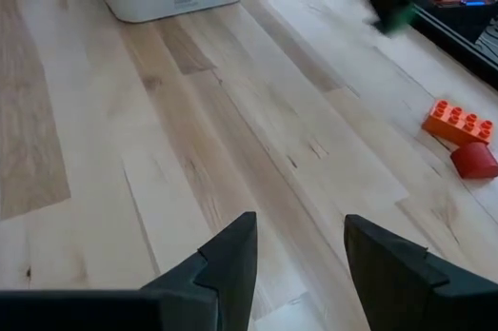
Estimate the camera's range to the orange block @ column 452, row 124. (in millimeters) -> Depth: 319 millimeters.
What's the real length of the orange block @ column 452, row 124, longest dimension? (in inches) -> Looks like 2.5 inches.
